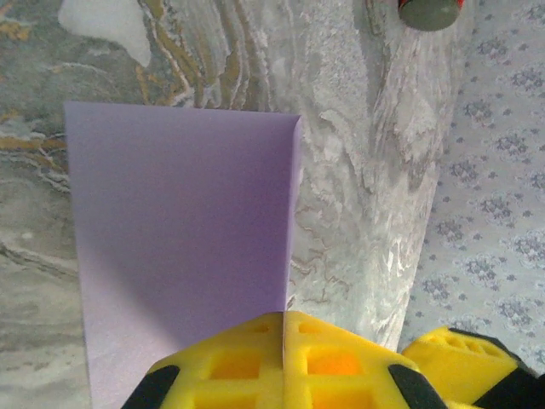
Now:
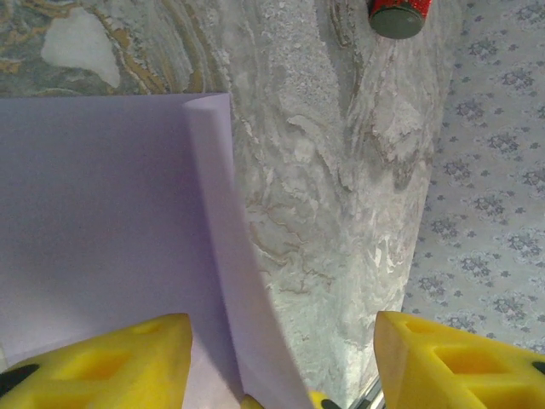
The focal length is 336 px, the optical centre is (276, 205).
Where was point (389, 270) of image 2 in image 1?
[399, 274]
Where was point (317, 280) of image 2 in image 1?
[336, 288]
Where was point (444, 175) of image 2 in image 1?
[451, 177]
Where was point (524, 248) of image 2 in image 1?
[532, 252]
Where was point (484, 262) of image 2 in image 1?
[490, 266]
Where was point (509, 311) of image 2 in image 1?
[515, 315]
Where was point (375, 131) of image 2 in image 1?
[396, 130]
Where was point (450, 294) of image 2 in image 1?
[455, 297]
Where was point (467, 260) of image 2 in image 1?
[472, 263]
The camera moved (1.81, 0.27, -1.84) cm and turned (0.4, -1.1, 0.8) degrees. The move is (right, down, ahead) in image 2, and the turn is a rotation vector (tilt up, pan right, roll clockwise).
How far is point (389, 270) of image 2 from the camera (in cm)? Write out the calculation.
In image 1: (399, 274)
Lens distortion: small
Without the rotation = (399, 274) rotated by (-0.4, 1.1, -0.8) degrees = (408, 275)
Shift in x = 408 - 389 = 19 px
Pixels from centre = 408 - 276 = 132 px
Depth = (focal length * move right - pixels from centre * move ahead) / shift = (336 * 1.81 - 132 * (-1.84)) / 19 = (608.16 - (-242.88)) / 19 = 851.04 / 19 = 44.8 cm
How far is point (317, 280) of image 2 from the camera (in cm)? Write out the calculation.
In image 1: (336, 288)
Lens distortion: small
Without the rotation = (336, 288) rotated by (-0.4, 1.1, -0.8) degrees = (344, 290)
Shift in x = 344 - 317 = 27 px
Pixels from centre = 344 - 276 = 68 px
Depth = (focal length * move right - pixels from centre * move ahead) / shift = (336 * 1.81 - 68 * (-1.84)) / 27 = (608.16 - (-125.12)) / 27 = 733.28 / 27 = 27.2 cm
